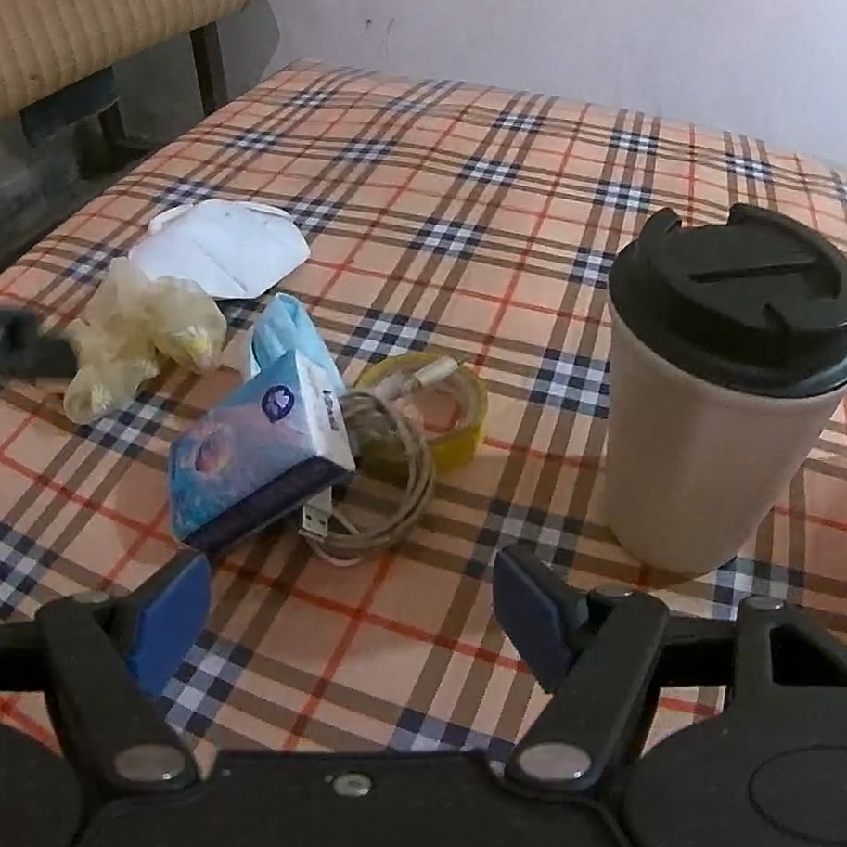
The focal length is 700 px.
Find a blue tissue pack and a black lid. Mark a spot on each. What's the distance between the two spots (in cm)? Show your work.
Blue tissue pack: at (263, 451), depth ≈ 24.3 cm
Black lid: at (752, 301), depth ≈ 16.5 cm
Gap across the image ≈ 14.8 cm
Depth gap = 24.3 - 16.5 = 7.8 cm
Straight-line distance = sqrt(gap across the image^2 + depth gap^2) = sqrt(14.8^2 + 7.8^2) = 16.7 cm
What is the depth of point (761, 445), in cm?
17.5
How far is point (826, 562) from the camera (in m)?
0.23
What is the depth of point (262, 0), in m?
1.09
